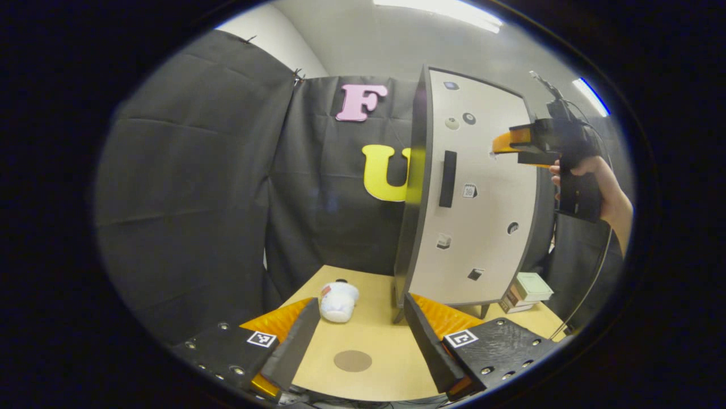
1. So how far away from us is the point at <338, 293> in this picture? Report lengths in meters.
0.528 m.
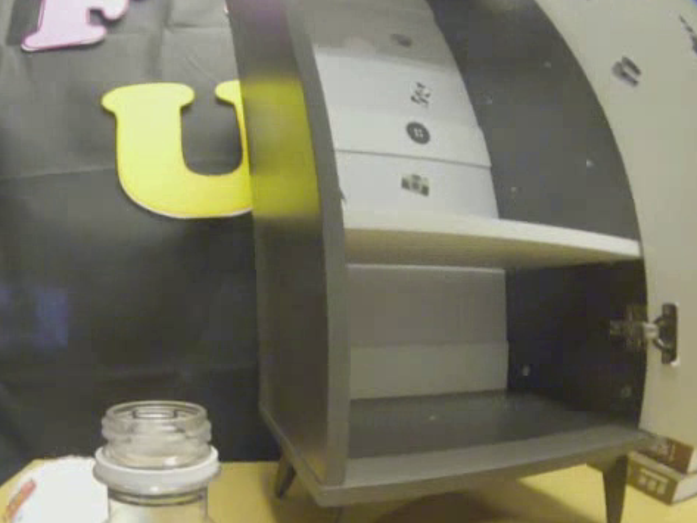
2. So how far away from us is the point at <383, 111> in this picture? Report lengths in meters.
0.694 m.
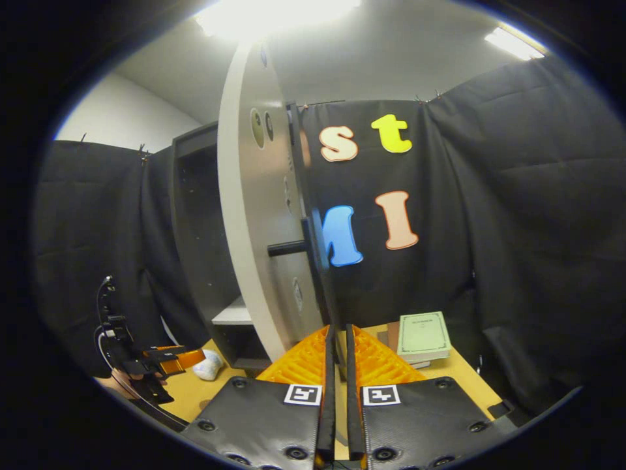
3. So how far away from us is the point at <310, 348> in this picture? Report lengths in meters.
0.107 m.
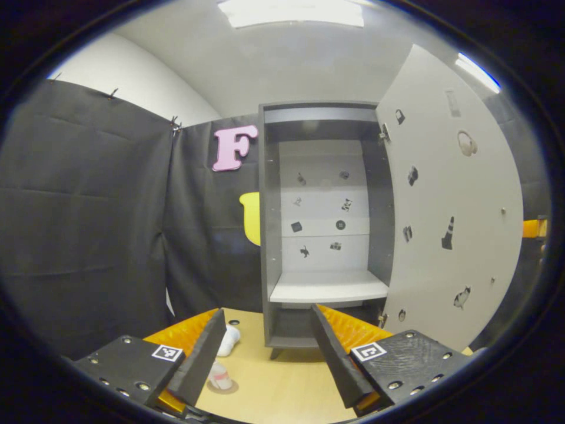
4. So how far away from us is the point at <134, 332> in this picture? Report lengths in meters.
0.566 m.
